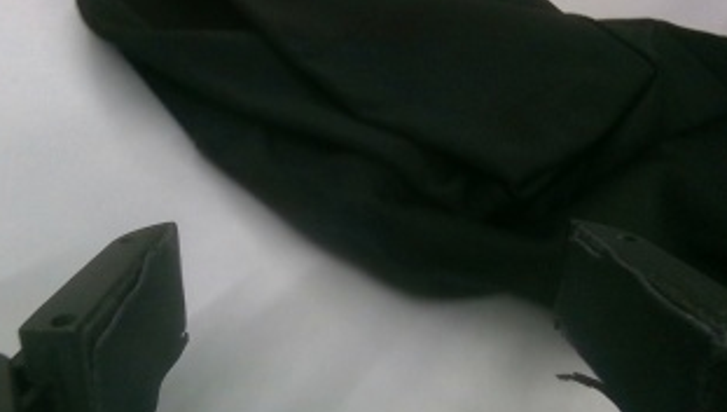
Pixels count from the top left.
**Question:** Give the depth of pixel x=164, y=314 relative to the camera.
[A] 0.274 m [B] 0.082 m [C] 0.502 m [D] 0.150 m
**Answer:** B

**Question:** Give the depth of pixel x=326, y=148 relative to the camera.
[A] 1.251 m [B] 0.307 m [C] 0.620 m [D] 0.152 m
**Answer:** D

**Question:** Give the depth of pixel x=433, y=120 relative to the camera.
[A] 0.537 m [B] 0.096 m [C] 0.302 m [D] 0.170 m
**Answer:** D

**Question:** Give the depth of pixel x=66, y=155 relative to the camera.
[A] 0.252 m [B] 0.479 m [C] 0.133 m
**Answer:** C

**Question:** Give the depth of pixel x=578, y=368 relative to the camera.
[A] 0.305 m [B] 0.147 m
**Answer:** B

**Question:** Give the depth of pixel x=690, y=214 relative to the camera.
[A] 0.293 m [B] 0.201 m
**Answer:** B

